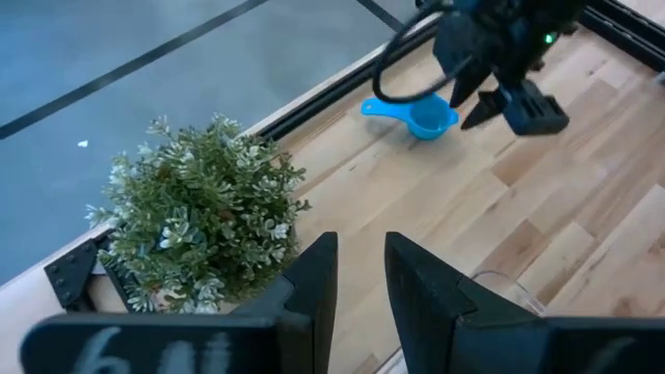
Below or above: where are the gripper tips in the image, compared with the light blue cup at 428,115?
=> below
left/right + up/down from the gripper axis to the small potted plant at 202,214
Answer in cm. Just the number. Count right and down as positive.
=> -10.5, 4.3
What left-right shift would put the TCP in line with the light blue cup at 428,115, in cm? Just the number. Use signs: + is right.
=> 13.0
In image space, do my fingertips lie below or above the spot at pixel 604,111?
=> below
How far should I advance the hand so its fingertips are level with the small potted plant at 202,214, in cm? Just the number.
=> 12.3
